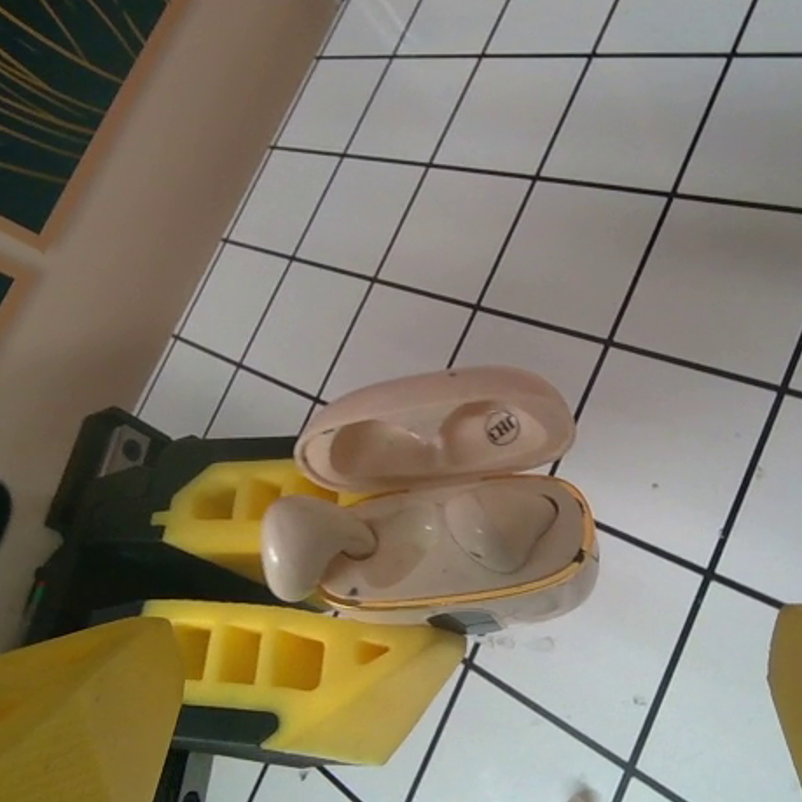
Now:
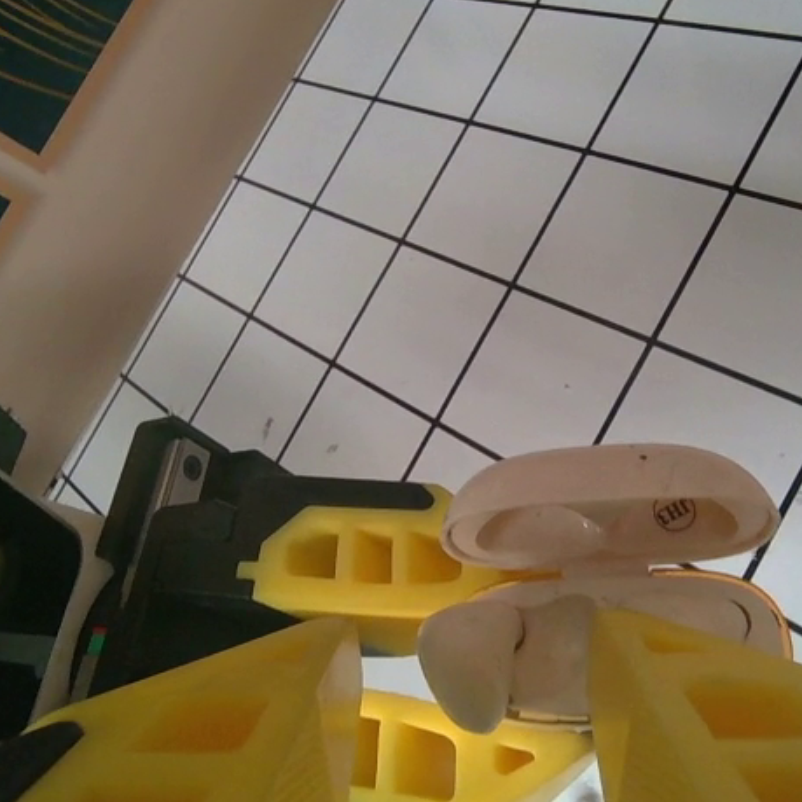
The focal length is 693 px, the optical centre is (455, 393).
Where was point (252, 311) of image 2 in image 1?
[241, 361]
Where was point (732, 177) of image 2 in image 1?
[670, 184]
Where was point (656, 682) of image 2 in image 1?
on the gripper
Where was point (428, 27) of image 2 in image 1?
[388, 86]
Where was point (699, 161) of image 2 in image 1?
[638, 174]
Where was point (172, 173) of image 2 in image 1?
[164, 243]
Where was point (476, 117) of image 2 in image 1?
[435, 160]
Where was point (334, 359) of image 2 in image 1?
[318, 395]
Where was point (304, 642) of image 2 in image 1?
on the gripper
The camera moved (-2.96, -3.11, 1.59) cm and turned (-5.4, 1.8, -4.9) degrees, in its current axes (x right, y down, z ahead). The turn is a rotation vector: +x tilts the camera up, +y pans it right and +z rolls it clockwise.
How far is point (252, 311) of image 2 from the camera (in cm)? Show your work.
Same point in image 1: (241, 361)
Lens distortion: small
Corrected for the turn = (241, 361) rotated by (5.4, -1.8, 4.9) degrees = (221, 275)
Parallax in y = 275 - 311 = -36 px
Pixels from centre = 275 - 393 = -118 px
Depth = (focal length * move down - pixels from centre * move ahead) / parallax = (693 * (-3.11) - (-118) * 1.59) / (-36) = (-2155.23 - (-187.62)) / (-36) = -1967.61 / (-36) = 54.7 cm
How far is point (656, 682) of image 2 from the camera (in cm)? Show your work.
Same point in image 1: it moves with the camera, so can't triangulate
Depth by eye: about 6.9 cm
